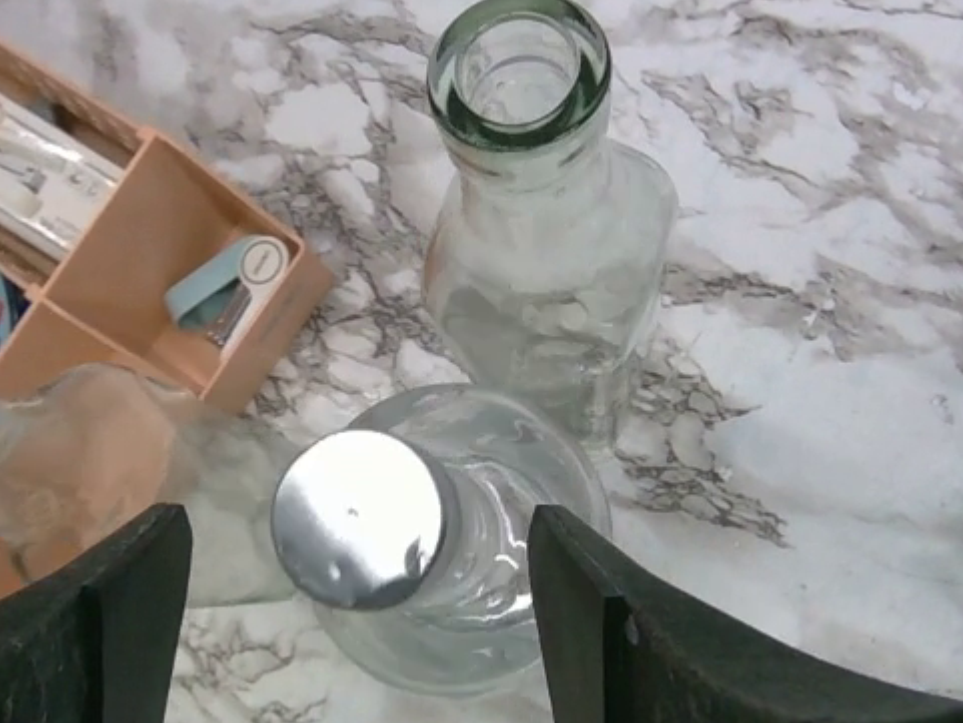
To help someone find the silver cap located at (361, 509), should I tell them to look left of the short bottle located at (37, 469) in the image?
No.
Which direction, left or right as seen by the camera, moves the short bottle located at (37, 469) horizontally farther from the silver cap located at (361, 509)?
Left.
